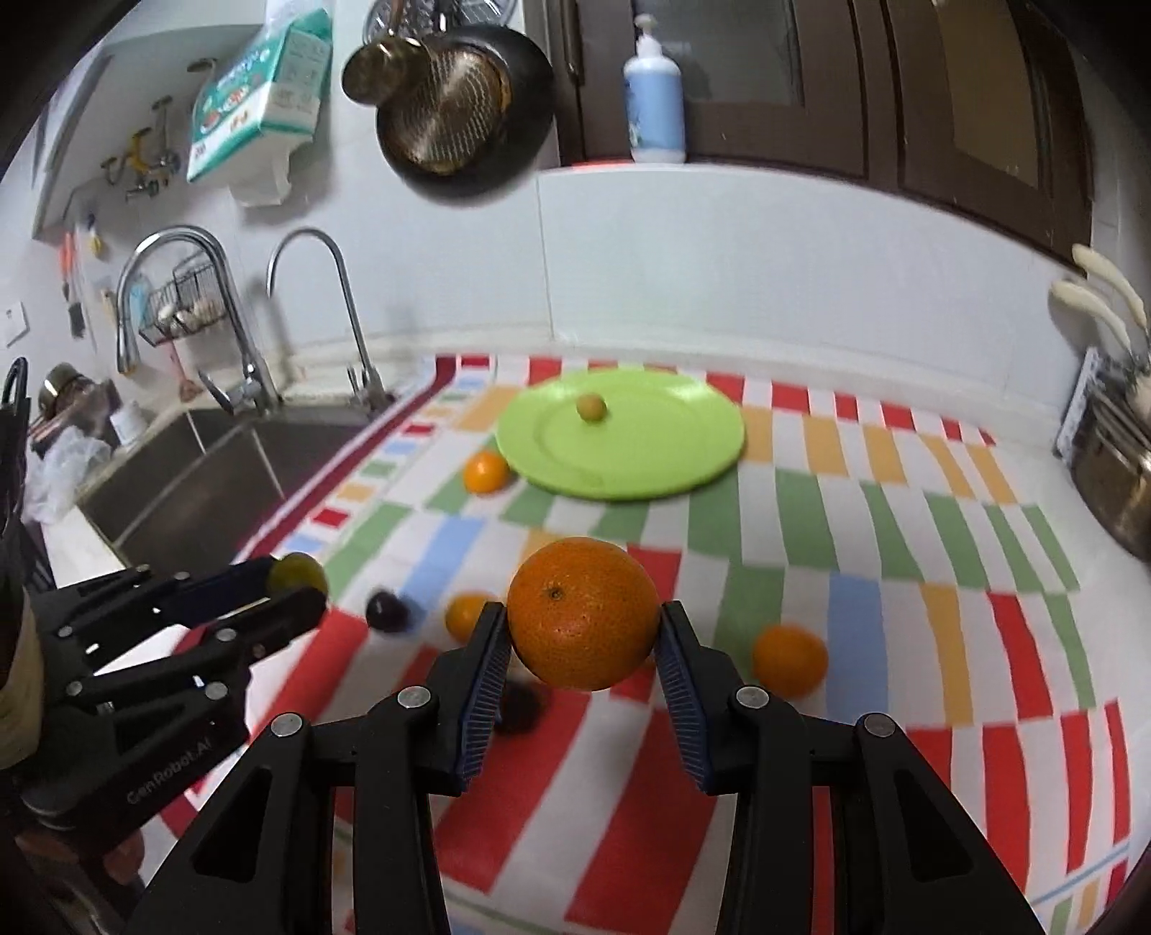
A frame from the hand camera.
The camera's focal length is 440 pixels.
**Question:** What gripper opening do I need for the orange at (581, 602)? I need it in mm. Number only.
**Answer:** 38

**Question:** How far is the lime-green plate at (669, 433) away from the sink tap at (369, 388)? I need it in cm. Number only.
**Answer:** 37

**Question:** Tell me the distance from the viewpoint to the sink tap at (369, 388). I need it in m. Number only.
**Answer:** 0.50

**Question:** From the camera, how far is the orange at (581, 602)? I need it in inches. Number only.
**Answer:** 4

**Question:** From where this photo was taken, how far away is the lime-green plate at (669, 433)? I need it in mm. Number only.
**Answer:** 391

